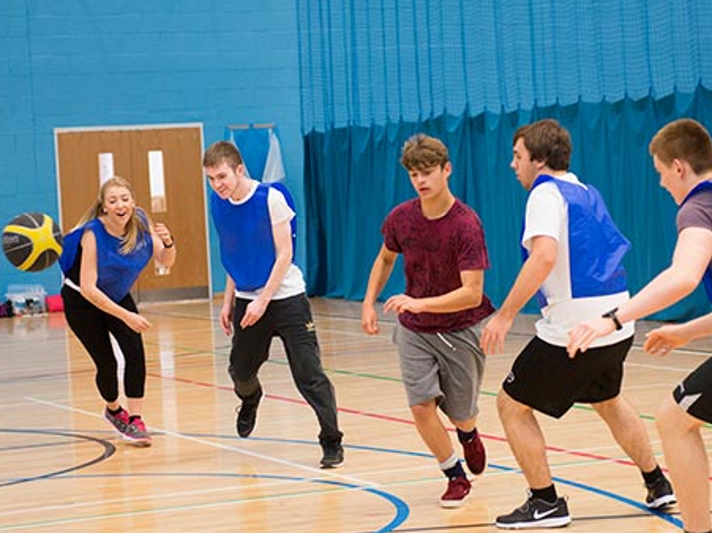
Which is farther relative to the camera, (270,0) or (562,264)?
(270,0)

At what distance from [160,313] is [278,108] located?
3.78 meters

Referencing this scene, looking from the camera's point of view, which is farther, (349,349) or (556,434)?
(349,349)

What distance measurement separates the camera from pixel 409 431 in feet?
31.2

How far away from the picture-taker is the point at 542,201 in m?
6.26

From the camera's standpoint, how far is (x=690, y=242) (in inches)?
199

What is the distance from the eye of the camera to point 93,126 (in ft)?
73.6

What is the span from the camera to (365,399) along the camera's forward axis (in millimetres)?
11130

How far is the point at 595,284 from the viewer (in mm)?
6334

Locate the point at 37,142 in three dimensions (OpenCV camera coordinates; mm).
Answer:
(-4399, -1710, 22255)

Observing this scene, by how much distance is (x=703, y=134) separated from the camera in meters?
5.36

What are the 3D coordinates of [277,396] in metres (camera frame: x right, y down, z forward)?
(-0.57, 0.94, 11.53)

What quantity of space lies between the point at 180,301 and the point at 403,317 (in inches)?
643

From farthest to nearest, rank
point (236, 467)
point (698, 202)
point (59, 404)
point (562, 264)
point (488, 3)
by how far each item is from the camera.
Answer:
1. point (488, 3)
2. point (59, 404)
3. point (236, 467)
4. point (562, 264)
5. point (698, 202)

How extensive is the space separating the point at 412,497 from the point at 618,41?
14412mm

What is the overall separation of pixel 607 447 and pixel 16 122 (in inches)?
597

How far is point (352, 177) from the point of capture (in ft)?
70.5

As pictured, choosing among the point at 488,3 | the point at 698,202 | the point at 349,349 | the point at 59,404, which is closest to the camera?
the point at 698,202

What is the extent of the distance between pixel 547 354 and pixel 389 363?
7.42 m

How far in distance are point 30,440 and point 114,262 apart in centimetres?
144

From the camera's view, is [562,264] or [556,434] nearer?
[562,264]

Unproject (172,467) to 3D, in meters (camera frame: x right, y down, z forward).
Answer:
(-0.97, 1.07, 8.52)

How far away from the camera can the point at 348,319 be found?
61.0 feet
